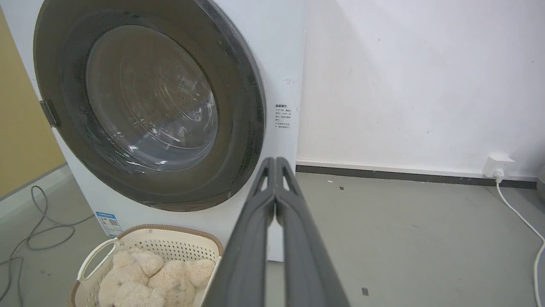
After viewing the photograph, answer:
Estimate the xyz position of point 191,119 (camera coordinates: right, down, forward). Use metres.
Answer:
(-0.192, -0.081, 0.492)

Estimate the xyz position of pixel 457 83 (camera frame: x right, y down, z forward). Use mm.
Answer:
(725, -274, 783)

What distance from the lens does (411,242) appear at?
0.700 m

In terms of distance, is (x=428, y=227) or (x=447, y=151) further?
(x=447, y=151)

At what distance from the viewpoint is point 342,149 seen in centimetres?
96.5

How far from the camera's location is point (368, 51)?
0.774 metres

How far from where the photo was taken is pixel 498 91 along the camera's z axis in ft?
2.534

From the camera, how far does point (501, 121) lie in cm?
82.5

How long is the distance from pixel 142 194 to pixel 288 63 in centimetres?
46.0

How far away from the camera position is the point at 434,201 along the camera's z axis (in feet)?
2.871

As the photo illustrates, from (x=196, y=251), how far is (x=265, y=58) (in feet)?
1.724

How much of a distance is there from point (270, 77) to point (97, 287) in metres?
0.605

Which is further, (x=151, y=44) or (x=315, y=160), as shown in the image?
(x=315, y=160)

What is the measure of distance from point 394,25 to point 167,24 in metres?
0.764

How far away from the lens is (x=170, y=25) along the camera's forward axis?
1.108ft

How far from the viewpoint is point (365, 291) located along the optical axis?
56.7 cm

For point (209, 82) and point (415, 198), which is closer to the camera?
point (209, 82)
